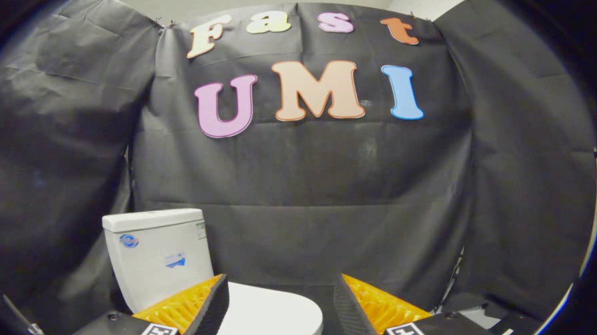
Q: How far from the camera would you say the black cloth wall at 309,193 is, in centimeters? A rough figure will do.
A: about 81cm
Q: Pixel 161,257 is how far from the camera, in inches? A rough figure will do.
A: about 19in
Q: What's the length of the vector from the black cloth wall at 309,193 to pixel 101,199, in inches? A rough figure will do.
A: about 34in
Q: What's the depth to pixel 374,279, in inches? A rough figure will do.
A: about 29in
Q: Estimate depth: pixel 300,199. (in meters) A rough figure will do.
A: about 0.81m
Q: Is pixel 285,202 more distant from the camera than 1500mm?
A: no
